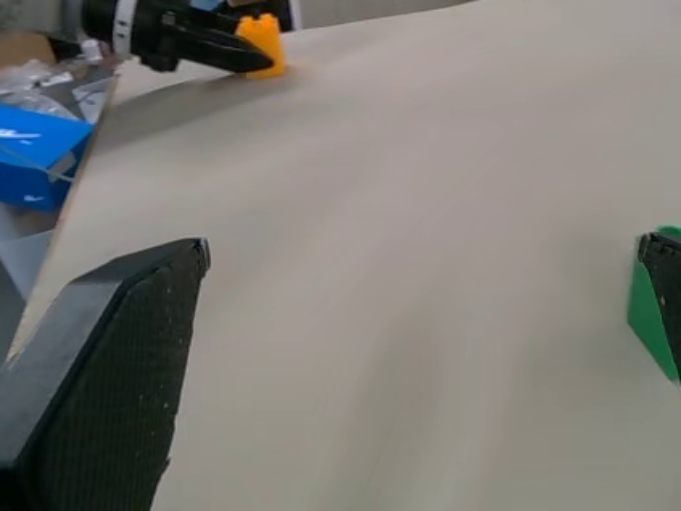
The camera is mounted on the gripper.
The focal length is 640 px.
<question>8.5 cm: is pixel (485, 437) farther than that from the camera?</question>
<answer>Yes</answer>
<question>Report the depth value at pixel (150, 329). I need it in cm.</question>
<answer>Around 8.2 cm.</answer>
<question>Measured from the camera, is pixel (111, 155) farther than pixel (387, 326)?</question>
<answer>Yes</answer>
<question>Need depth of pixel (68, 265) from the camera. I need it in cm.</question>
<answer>It's roughly 32.9 cm from the lens.</answer>
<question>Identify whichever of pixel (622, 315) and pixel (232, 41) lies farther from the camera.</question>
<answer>Looks like pixel (232, 41).</answer>
